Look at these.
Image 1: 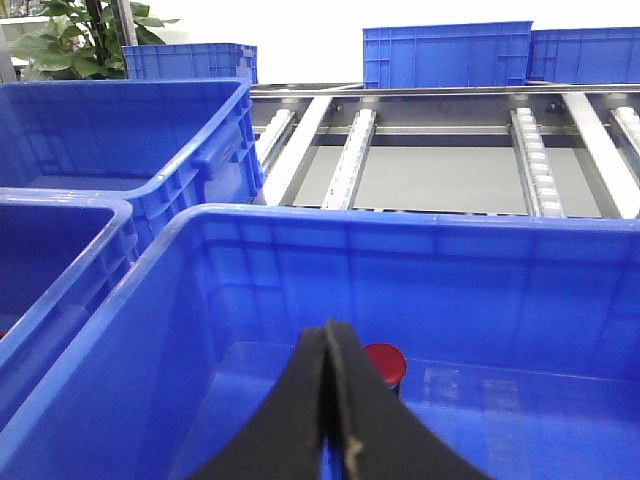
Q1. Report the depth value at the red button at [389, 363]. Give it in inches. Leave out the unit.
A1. 14.8

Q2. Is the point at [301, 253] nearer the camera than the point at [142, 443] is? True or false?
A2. false

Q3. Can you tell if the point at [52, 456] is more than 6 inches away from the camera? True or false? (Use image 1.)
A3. true

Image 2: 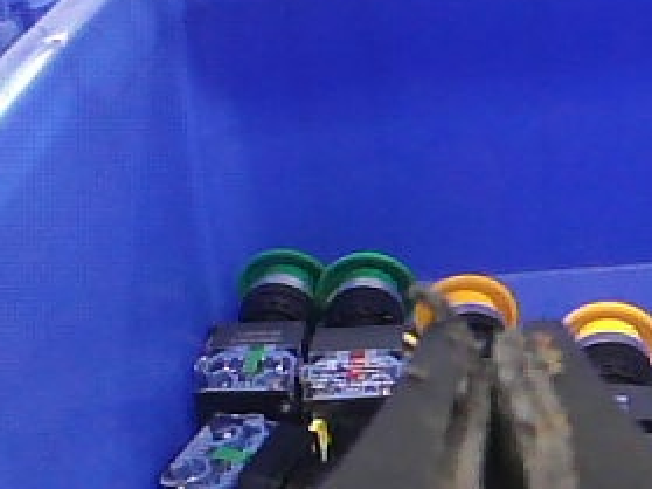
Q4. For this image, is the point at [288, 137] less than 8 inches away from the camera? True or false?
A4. false

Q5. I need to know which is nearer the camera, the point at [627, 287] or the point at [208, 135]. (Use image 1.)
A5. point at [627, 287]

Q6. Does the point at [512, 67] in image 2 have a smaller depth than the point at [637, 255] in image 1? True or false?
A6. false

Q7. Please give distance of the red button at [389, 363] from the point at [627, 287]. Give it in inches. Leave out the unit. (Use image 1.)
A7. 7.4

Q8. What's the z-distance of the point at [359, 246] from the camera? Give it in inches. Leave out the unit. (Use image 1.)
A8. 15.8

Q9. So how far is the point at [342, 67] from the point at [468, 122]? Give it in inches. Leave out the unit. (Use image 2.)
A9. 2.1

